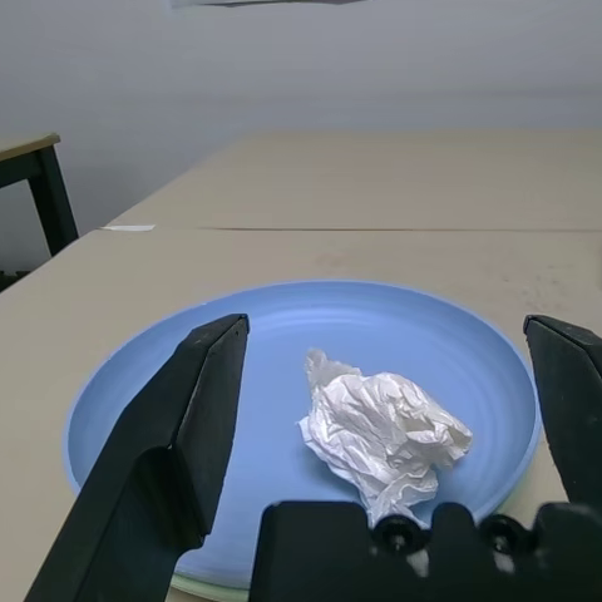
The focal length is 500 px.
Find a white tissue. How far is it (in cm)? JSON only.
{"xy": [375, 427], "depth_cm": 15.6}
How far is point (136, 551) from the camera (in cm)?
7.1
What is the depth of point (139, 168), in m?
1.380
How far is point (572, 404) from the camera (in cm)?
9.6
